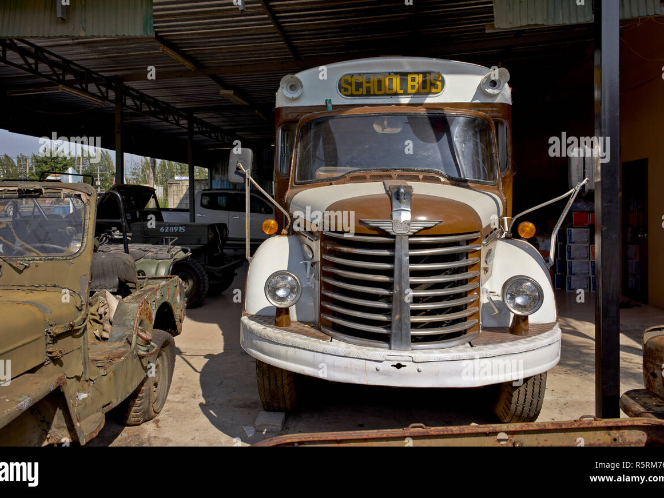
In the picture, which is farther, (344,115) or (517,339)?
(344,115)

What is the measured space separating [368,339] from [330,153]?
2006 mm

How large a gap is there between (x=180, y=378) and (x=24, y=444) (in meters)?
2.76

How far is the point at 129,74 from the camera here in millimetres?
11609

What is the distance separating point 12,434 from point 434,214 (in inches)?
105

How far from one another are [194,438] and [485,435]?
2.52 meters

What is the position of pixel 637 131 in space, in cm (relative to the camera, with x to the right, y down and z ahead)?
(540, -207, 883)

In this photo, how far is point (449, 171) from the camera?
14.4 ft

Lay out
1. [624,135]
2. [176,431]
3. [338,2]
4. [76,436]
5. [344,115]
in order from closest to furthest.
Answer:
[76,436], [176,431], [344,115], [338,2], [624,135]

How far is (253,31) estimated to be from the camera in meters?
8.53

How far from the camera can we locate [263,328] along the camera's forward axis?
3539 millimetres

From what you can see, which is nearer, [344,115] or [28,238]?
[28,238]

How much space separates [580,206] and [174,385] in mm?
9129

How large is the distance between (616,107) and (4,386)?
3.52m

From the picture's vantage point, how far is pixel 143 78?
11591 millimetres

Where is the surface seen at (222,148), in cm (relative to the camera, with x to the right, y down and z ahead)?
(-540, -495, 2440)

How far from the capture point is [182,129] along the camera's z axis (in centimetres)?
2007

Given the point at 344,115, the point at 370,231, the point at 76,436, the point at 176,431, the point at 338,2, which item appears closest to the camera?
the point at 76,436

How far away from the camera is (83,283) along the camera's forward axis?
3.22 meters

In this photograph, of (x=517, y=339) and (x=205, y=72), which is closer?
(x=517, y=339)

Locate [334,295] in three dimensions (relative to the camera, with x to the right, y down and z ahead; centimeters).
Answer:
(2, 32, 344)

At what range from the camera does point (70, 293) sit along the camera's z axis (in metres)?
3.08

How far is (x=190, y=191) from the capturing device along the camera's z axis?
16.6 meters
